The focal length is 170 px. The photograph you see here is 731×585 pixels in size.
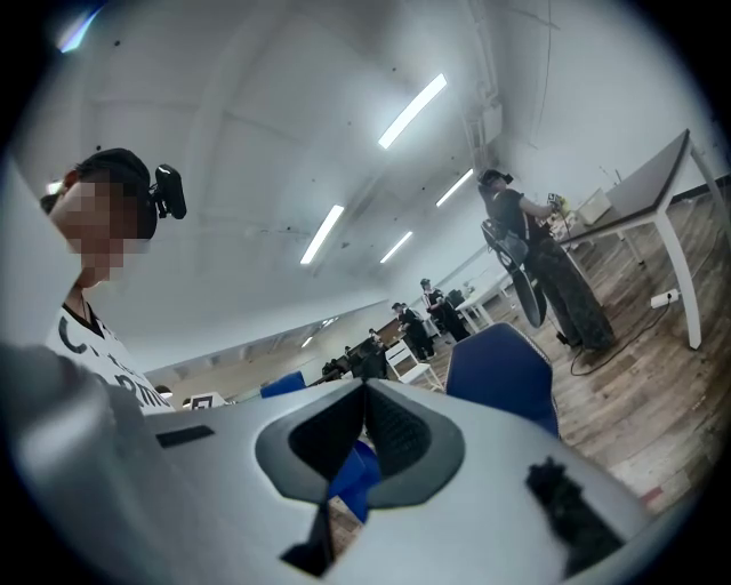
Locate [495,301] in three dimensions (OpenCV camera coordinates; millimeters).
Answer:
(3753, 227, 4399)

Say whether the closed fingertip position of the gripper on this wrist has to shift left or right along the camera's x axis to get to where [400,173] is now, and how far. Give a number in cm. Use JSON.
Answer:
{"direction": "right", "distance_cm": 70.6}

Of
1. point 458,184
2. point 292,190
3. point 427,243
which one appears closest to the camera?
point 292,190

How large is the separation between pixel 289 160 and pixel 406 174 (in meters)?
2.46

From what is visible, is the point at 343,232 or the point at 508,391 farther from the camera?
the point at 343,232

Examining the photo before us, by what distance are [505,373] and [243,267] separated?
4234mm

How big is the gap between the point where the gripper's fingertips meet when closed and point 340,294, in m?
4.80

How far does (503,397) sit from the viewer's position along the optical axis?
0.53 meters

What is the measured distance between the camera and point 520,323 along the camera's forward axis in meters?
2.08

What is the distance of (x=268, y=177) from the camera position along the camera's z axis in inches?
84.61

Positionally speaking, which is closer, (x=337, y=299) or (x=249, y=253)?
(x=249, y=253)

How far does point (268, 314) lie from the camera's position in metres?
3.23

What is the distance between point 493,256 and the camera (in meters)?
4.48

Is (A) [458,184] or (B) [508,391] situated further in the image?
(A) [458,184]

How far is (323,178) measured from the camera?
8.685 feet

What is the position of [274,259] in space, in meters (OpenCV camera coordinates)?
(-2.092, -0.752, 3.547)

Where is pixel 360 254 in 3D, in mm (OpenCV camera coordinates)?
(-229, -1188, 5123)

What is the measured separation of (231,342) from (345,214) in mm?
3368

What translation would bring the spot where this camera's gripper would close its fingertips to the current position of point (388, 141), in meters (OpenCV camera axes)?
(0.266, -1.937, 1.600)

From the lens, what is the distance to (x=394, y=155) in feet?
8.91

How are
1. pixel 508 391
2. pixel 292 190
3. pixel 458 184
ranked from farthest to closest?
pixel 458 184 → pixel 292 190 → pixel 508 391

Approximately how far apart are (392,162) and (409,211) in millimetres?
1888

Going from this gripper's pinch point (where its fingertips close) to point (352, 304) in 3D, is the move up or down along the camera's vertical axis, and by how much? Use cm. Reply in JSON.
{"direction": "down", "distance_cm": 26.8}

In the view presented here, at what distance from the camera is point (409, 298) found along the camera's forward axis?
6102mm

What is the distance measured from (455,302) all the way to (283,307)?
186.33 inches

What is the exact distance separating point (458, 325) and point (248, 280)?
448.5 cm

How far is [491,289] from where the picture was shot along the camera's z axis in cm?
203.2
